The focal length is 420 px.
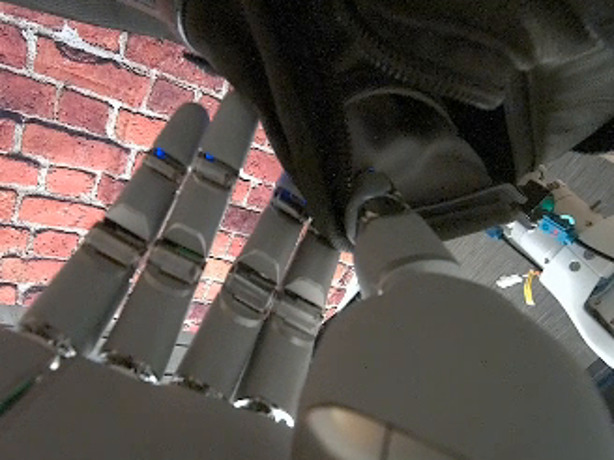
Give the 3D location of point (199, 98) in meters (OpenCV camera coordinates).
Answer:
(-0.215, -0.234, 0.825)

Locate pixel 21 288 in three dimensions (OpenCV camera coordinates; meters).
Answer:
(-0.622, 0.117, 0.819)

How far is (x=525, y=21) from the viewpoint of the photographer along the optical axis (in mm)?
110

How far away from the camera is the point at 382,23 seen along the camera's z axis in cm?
10.8

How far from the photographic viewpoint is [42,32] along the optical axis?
64.4 cm

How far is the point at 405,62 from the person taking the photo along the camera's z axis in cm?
11.2

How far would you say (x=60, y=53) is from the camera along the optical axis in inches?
26.39

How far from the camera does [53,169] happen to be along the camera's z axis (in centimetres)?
74.8

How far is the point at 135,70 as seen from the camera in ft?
2.427

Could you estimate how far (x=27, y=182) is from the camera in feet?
2.403

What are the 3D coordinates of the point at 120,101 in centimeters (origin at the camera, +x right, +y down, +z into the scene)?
(-34.4, -21.5, 75.2)

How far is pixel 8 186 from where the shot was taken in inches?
28.31
